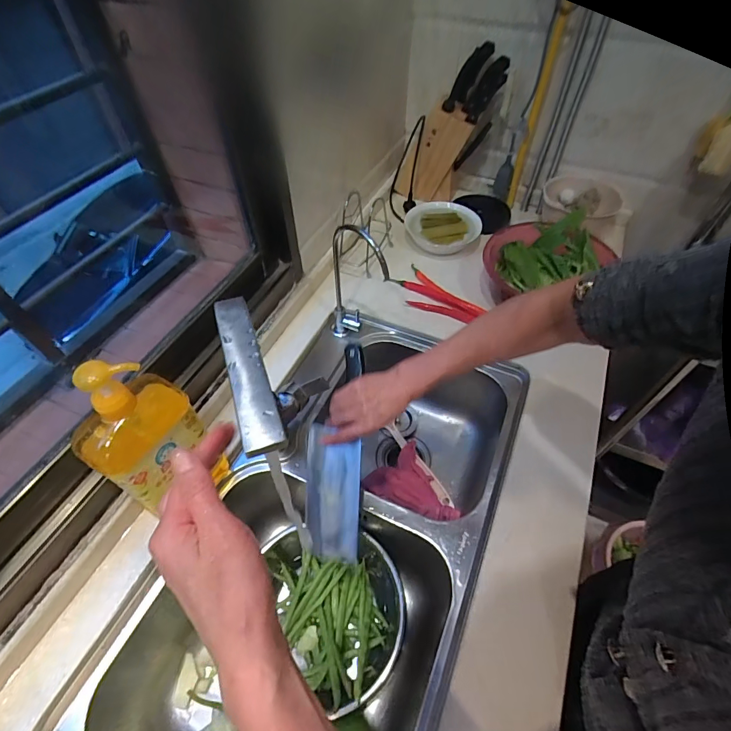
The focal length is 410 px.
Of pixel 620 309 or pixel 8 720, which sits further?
pixel 8 720

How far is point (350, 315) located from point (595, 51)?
0.714m

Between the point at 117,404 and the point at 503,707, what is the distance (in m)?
0.537

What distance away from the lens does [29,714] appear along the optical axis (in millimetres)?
459

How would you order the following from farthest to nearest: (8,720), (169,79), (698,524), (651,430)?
(651,430), (169,79), (8,720), (698,524)

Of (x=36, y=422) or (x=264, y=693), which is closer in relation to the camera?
(x=264, y=693)

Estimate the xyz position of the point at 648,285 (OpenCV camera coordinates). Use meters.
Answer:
(0.231, -0.066, 0.335)

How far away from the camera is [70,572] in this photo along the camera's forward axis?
0.520 meters

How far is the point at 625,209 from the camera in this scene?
3.164ft

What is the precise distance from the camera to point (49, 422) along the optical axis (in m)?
0.668

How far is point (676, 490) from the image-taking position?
27.7 centimetres

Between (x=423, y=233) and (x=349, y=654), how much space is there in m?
0.827

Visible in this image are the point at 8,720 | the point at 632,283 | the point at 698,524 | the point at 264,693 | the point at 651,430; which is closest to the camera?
the point at 264,693

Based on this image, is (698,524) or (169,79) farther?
(169,79)

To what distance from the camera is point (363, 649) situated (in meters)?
0.607

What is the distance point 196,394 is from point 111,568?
0.260 metres

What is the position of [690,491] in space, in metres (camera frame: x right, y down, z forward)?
(0.209, 0.081, 0.263)

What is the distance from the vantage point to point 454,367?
53.0 cm

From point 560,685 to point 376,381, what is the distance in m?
0.411

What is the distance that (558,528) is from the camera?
0.573 meters

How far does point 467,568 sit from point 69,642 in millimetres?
511

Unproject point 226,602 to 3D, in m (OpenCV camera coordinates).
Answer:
(-0.075, 0.128, 0.221)

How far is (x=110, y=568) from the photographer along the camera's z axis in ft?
1.791
